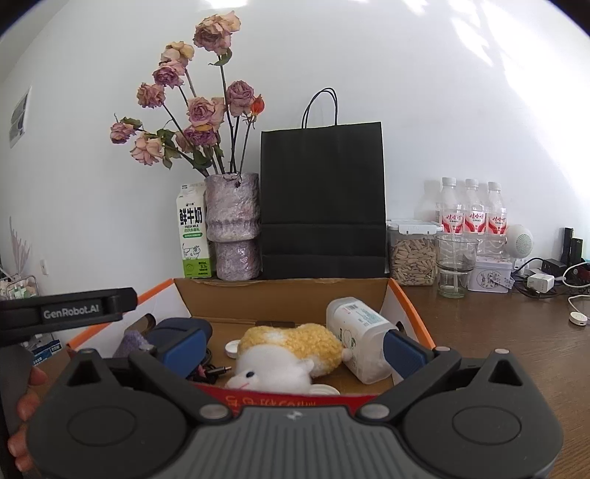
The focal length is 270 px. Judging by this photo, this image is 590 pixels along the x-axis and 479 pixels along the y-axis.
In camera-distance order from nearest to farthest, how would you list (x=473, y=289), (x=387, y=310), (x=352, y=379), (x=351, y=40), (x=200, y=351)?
(x=200, y=351) < (x=352, y=379) < (x=387, y=310) < (x=473, y=289) < (x=351, y=40)

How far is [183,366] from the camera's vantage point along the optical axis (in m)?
0.102

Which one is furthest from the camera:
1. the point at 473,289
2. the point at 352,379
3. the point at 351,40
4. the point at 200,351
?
the point at 351,40

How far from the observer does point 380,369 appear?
0.810 feet

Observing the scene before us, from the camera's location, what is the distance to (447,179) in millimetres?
516

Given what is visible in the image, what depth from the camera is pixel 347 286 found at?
14.50 inches

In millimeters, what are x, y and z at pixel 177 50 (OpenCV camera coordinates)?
(-246, -450, 399)

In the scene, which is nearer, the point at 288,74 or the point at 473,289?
the point at 473,289

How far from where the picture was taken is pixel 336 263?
0.549 metres

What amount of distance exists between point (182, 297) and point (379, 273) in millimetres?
368

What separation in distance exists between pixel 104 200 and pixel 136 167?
8.42 inches

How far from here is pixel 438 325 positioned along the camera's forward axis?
36.0 cm

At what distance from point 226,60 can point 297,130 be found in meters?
0.212

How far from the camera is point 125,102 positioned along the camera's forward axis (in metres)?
0.686

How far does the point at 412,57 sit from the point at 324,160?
38.5cm

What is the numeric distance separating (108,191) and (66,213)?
1.166ft

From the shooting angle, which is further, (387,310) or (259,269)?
(259,269)

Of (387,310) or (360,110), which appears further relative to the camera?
(360,110)

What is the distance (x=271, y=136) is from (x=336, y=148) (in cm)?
14.0

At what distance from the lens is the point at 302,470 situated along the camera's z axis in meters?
0.039

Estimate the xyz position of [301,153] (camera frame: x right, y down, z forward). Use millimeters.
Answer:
(13, -229, 525)

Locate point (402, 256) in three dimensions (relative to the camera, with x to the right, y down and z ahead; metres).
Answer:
(0.213, -0.020, 0.516)

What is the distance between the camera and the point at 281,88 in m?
0.580
